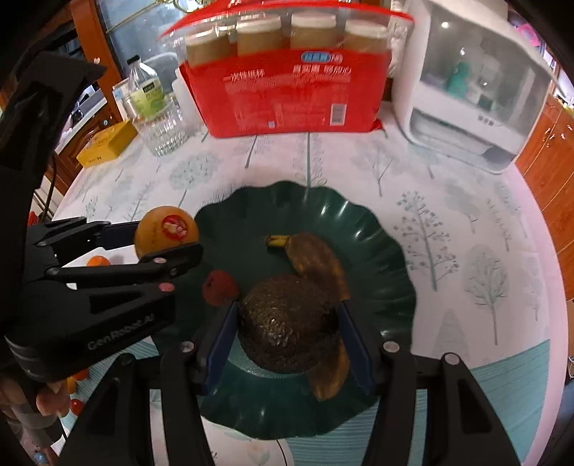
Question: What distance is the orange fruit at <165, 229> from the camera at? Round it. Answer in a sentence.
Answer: The distance from the camera to the orange fruit at <165, 229> is 0.13 m.

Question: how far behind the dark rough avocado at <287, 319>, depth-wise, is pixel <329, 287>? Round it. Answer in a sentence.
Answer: The offset in depth of pixel <329, 287> relative to the dark rough avocado at <287, 319> is 0.06 m.

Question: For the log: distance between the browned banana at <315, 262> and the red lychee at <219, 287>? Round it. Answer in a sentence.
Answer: Between the browned banana at <315, 262> and the red lychee at <219, 287>, the distance is 0.08 m.

